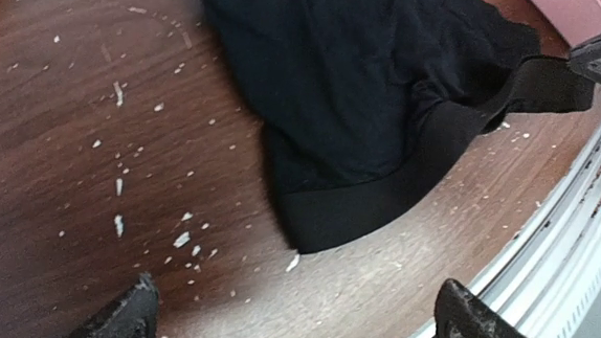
where's the black cloth at (373, 65) from the tool tip, lateral vertical and depth
Use centimetres. Use signs: + is right and up and forward.
=> +5.5, +1.8, +18.6
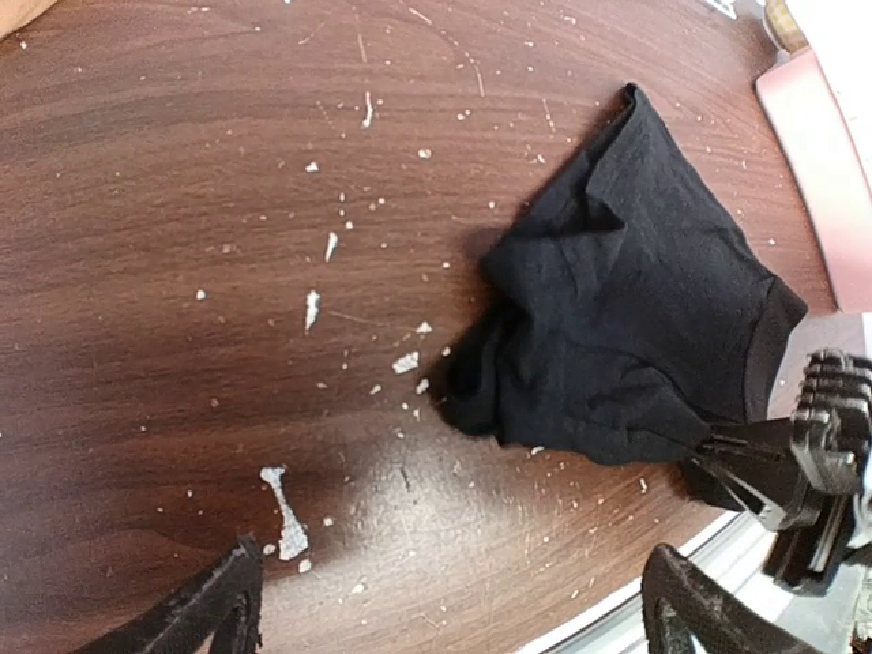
where's the black cloth at (636, 330) from the tool tip, lateral vertical and depth
Use centimetres. Positive means right and up and forward.
=> +8.7, +0.4, +12.9
